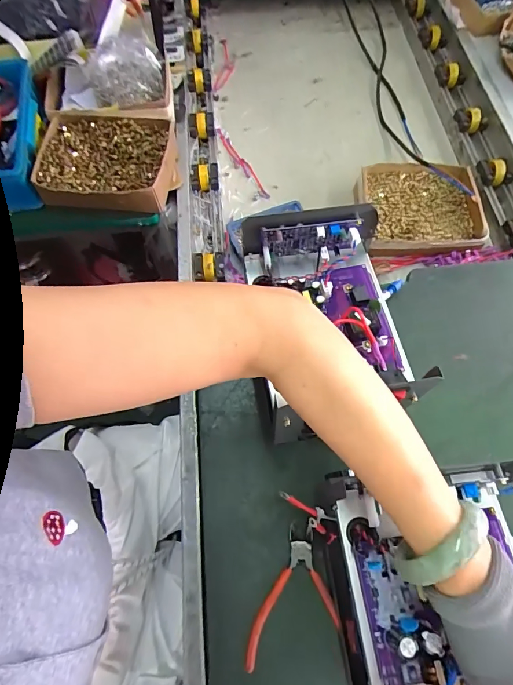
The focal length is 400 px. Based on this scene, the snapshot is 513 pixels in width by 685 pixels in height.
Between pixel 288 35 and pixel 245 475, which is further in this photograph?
pixel 288 35

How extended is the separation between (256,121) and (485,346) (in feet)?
2.27

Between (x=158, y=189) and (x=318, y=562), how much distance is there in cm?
59.8

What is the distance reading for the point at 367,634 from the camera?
33.0 cm

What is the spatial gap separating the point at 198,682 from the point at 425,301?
0.55 metres

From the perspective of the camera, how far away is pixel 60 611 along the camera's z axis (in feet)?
0.77

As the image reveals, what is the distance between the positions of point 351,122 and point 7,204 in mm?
721

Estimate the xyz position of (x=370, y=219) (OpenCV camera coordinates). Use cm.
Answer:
(12.9, -13.8, 44.8)

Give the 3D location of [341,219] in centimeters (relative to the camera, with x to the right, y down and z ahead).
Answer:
(9.1, -13.2, 42.7)

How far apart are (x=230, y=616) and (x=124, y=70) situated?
91.2 cm

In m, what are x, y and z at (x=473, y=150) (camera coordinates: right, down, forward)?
(0.446, -0.392, 0.816)

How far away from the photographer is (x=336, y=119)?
2.955 ft

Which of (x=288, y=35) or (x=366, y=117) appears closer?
(x=366, y=117)

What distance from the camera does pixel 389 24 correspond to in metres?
1.04

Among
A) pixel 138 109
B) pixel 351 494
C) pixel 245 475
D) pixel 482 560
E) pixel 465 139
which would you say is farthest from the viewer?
pixel 465 139

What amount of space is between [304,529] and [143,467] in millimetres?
266

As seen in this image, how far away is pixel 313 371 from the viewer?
9.94 inches

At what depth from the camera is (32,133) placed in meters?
0.69

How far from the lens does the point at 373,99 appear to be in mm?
895

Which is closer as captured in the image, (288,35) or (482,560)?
(482,560)

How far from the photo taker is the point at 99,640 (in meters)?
0.27

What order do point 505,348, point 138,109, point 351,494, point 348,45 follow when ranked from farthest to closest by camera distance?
1. point 348,45
2. point 138,109
3. point 505,348
4. point 351,494

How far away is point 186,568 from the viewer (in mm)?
466
